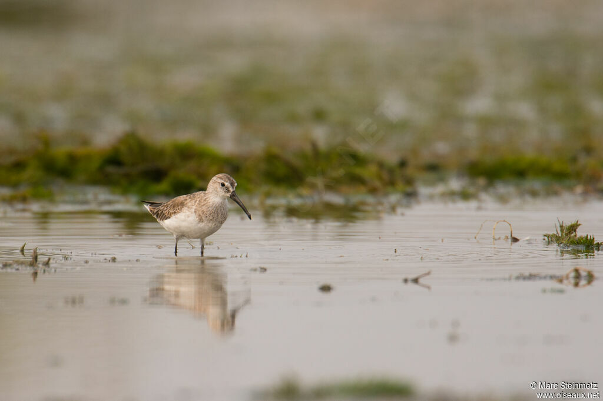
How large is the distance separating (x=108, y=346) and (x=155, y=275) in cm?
345

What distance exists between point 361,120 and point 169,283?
34.5m

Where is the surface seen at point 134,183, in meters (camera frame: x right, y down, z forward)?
(-3.92, -0.39, 23.45)

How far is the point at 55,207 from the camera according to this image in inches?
794

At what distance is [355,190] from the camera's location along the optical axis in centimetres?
2380

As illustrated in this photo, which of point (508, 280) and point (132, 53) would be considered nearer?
point (508, 280)

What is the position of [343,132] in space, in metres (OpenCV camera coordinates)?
(1.57, -2.57, 37.66)

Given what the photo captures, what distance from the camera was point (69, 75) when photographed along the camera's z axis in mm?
60531

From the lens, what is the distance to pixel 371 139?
33375 mm

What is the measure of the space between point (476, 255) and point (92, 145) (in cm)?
1955

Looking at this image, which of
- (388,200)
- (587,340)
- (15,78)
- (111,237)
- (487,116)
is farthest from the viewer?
(15,78)

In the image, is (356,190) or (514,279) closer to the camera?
(514,279)

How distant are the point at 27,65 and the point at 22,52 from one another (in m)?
5.95

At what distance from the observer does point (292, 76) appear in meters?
58.5

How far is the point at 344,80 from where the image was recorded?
194 feet

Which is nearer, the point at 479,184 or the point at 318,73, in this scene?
the point at 479,184

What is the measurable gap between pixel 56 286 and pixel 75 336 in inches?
96.7

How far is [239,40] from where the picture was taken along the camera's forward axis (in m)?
73.9

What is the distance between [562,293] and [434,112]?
4123 cm

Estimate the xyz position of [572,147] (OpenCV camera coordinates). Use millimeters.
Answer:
(9400, -1847, 34594)

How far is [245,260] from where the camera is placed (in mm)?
12242

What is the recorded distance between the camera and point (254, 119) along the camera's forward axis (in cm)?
4819

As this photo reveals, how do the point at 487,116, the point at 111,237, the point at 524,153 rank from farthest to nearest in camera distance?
the point at 487,116 → the point at 524,153 → the point at 111,237
